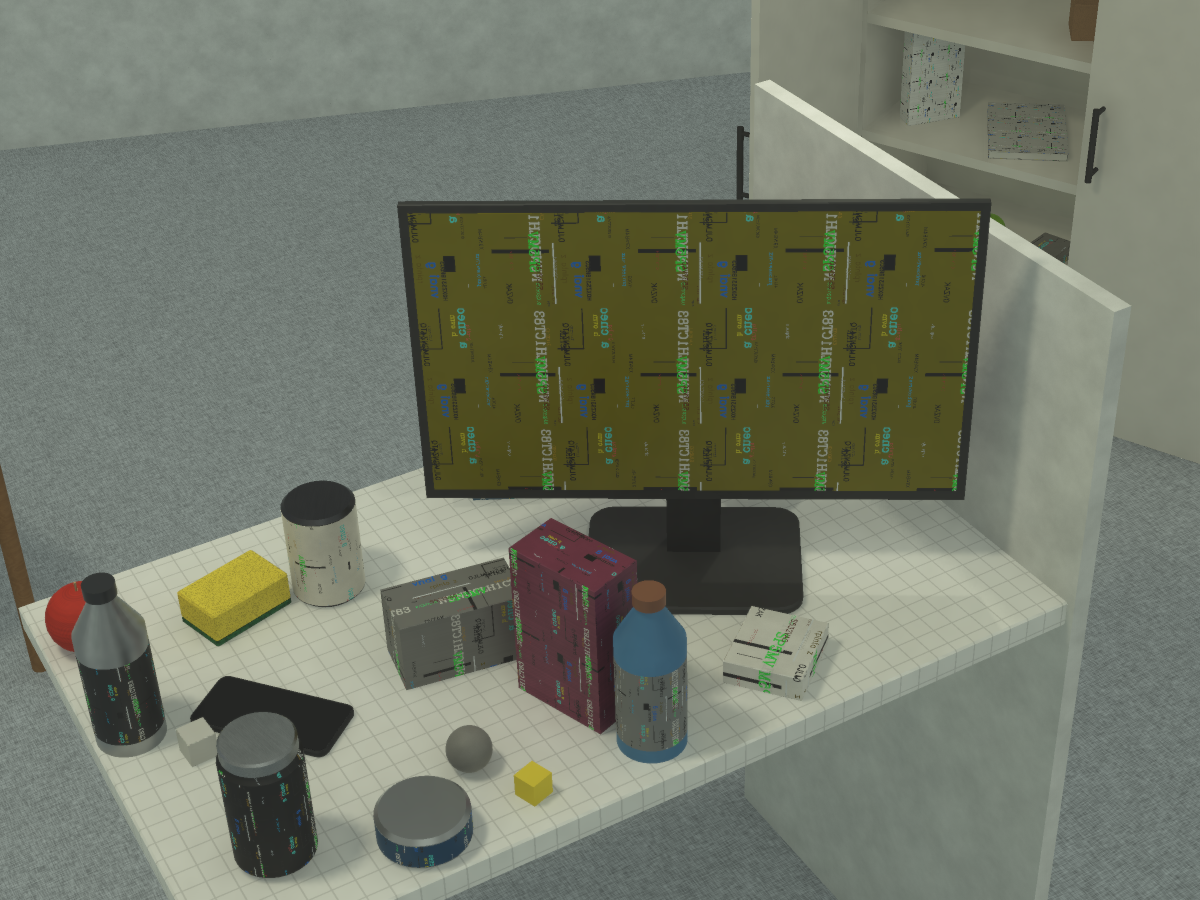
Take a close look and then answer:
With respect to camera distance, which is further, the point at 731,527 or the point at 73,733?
the point at 73,733

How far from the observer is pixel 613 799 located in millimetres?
1779

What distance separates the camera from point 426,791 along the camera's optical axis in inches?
68.72

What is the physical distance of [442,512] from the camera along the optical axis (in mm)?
2138

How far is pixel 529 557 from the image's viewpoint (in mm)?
1793

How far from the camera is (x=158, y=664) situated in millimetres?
1949

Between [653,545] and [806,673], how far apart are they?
0.855 feet

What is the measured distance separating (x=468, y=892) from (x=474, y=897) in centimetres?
1.3

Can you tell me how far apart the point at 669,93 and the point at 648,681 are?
3.149 metres

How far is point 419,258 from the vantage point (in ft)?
6.092

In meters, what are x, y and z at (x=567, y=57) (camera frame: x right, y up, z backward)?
(-0.077, 0.925, -4.705)

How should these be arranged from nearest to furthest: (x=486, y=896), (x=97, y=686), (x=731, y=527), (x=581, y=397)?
1. (x=97, y=686)
2. (x=581, y=397)
3. (x=731, y=527)
4. (x=486, y=896)

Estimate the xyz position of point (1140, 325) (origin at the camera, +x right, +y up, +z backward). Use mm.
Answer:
(911, 210, -3366)

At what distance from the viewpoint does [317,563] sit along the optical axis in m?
1.976

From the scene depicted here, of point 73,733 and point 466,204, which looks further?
point 73,733

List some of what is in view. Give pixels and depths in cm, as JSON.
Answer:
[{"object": "bottle", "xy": [650, 678], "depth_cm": 175.6}, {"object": "phone", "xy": [300, 708], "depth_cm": 187.8}]

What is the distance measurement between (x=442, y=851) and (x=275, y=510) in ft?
5.815

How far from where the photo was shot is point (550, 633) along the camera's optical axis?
1825mm
